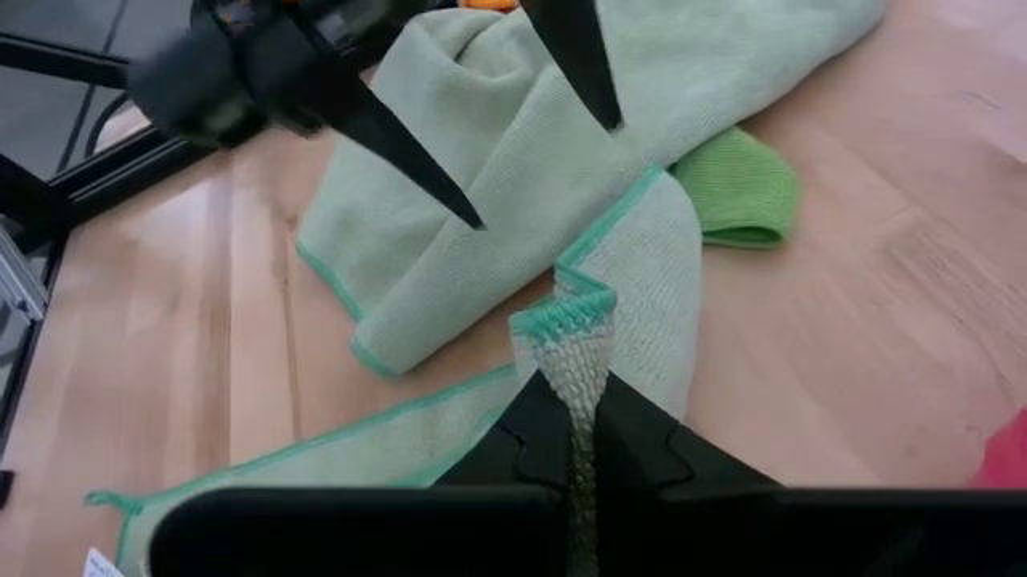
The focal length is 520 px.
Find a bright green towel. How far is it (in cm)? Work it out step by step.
Position in the image: (740, 181)
Endpoints: (714, 138), (769, 247)
Size in pixels = sqrt((769 - 714)**2 + (247 - 138)**2) = 122 px
True size ~ 6.4 cm
Depth = focal length * true size / size in pixels = 520 * 6.4 / 122 = 27.3 cm
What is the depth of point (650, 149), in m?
0.26
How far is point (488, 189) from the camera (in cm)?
27.2
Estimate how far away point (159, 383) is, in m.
0.34
